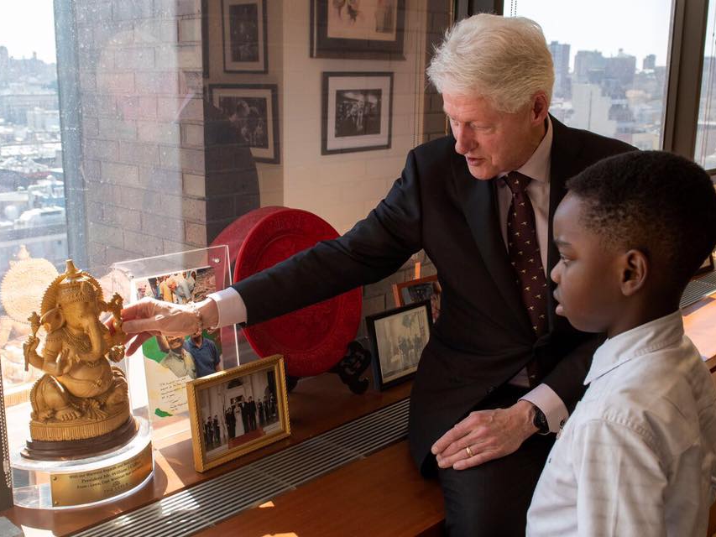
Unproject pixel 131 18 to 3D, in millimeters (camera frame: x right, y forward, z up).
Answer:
(-507, 1767, 560)

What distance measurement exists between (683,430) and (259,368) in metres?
0.98

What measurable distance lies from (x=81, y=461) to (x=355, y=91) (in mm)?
1284

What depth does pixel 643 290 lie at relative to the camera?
1.18 m

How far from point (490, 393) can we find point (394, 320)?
456 mm

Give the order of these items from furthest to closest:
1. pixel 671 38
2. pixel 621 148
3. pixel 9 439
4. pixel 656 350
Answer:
pixel 671 38, pixel 621 148, pixel 9 439, pixel 656 350

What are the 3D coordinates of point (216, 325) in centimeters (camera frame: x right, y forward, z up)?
(-32, 177, -13)

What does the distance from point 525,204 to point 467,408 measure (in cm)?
48

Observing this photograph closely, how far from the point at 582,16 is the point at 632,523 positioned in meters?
2.71

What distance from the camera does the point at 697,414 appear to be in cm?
119

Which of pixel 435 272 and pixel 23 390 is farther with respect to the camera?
pixel 435 272

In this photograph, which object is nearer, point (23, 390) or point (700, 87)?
point (23, 390)

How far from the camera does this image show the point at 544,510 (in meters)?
1.29

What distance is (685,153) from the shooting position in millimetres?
3972

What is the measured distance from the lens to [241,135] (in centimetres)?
201

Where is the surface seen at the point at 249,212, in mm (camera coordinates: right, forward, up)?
(-281, 2054, 145)

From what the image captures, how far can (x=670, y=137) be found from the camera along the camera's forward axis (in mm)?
3933

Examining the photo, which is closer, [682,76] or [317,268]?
[317,268]

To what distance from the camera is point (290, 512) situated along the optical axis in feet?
5.15

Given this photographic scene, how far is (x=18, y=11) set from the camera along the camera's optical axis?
1.55 meters

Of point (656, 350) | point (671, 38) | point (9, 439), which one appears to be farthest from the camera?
point (671, 38)

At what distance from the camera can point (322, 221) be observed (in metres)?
2.17

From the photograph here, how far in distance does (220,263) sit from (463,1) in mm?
1203
